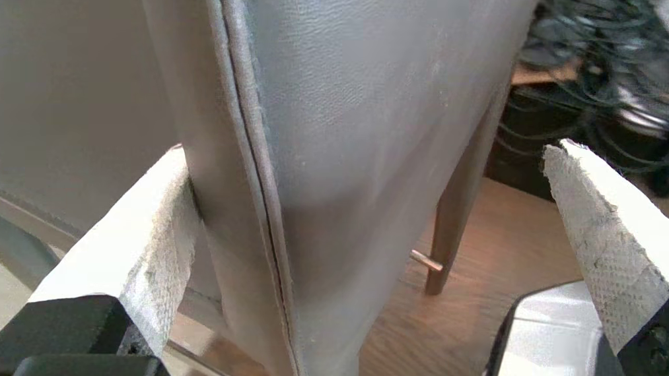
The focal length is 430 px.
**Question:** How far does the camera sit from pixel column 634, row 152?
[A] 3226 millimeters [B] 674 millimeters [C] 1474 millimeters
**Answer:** B

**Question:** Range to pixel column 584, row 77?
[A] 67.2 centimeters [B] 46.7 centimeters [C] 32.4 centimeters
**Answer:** A

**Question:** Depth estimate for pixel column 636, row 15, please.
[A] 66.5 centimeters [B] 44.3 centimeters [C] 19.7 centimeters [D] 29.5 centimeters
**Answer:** A

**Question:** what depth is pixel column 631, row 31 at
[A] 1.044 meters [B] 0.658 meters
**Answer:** B

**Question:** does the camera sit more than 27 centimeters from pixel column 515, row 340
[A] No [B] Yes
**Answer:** B

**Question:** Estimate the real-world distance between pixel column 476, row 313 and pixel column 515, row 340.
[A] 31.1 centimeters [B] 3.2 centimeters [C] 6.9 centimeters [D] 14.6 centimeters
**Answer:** A

